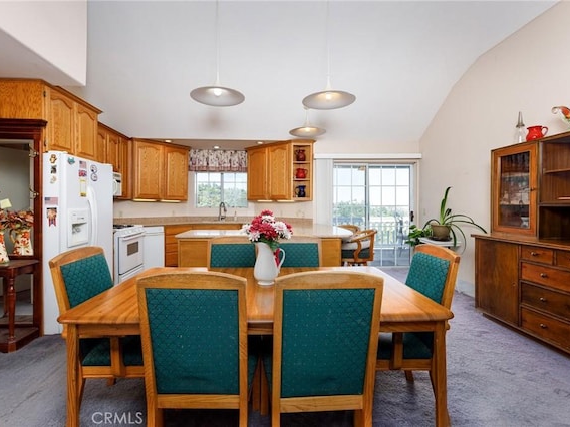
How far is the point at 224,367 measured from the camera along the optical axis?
1172 mm

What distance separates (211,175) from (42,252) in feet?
12.1

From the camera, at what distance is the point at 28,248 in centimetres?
269

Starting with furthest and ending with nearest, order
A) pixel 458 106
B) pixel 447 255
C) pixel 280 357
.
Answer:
pixel 458 106 > pixel 447 255 > pixel 280 357

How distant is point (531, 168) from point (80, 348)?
3758 millimetres

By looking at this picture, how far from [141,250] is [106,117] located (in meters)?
2.09

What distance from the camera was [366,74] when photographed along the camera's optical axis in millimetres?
4100

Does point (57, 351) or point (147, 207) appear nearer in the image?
point (57, 351)

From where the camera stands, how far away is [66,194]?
2730 mm

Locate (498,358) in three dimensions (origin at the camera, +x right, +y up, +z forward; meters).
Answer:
(1.68, -1.14, 2.35)

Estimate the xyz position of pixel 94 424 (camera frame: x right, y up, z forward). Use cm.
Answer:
(-105, -116, 159)

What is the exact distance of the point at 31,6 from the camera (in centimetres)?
209

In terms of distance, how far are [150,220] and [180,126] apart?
6.12 feet

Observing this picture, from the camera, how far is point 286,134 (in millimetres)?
5029

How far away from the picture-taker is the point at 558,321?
2381 mm

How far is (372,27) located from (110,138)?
3.91m

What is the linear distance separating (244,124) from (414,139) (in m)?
3.03

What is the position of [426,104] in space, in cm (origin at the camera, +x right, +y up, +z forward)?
(222, 170, 464)

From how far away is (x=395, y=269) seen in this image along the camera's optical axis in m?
5.37

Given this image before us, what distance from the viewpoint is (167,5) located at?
3.10 metres

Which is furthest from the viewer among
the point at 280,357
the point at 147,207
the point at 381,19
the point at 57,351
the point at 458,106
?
the point at 147,207

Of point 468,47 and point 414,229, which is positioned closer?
point 468,47
